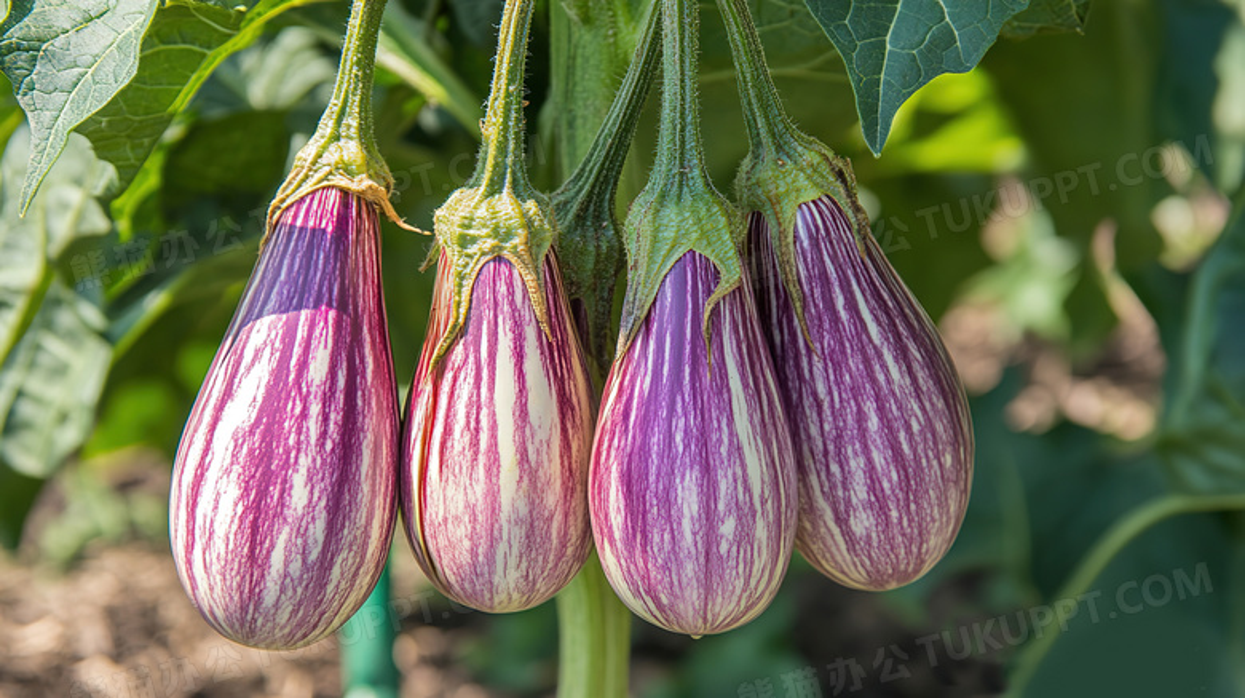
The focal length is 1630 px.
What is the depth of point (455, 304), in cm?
54.2
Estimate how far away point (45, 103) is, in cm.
53.8
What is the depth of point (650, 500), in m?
0.522
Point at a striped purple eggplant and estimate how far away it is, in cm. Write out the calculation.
Position in the image: (294, 438)
Endpoints: (259, 646), (332, 189)
Size in the image = √((332 − 259)² + (646 − 189)²) = 463 px
Real size ≈ 15.0 cm
Distance = focal length × real size ÷ size in the image = 1630 × 15.0 ÷ 463 = 52.8 cm
